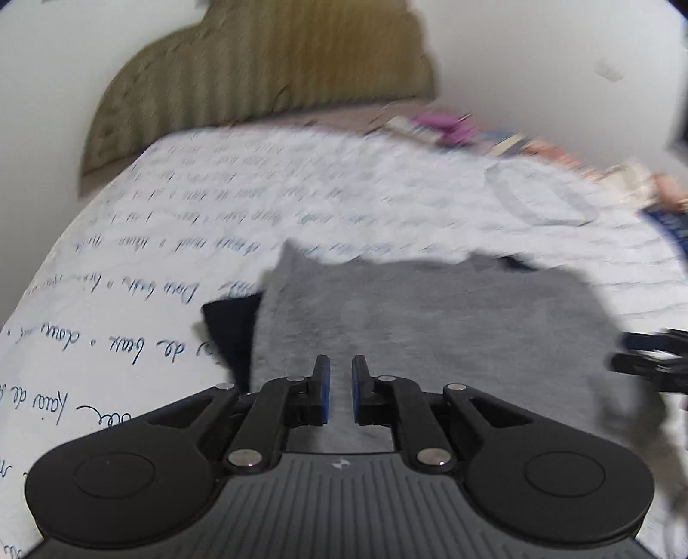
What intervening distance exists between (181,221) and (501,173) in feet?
2.108

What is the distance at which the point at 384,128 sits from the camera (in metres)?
0.936

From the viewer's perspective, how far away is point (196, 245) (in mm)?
315

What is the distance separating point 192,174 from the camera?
44.8cm

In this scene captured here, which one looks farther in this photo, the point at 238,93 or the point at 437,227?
the point at 238,93

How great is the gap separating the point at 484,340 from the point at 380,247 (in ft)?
0.526

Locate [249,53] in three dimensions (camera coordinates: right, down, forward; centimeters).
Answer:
(-26.5, -67.6, 73.8)

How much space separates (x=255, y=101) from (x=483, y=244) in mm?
827

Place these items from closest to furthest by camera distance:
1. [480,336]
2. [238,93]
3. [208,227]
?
1. [480,336]
2. [208,227]
3. [238,93]

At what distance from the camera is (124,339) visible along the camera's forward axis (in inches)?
8.46

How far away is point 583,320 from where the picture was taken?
0.263m

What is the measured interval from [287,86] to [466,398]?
1.109m

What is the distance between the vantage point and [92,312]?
22.3 cm

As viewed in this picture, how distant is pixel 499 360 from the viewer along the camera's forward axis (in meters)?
0.230

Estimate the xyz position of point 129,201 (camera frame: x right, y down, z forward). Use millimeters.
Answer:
(-289, -115, 363)

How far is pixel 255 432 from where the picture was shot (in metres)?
0.068

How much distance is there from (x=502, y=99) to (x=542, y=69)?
1.248 ft

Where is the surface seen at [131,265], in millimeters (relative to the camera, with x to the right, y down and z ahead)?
(-208, -20, 273)

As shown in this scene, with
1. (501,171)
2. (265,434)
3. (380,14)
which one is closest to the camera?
(265,434)

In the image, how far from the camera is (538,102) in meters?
1.541

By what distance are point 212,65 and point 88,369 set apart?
0.834m

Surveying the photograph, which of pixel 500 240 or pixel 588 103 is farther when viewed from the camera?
pixel 588 103

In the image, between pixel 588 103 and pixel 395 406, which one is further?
pixel 588 103
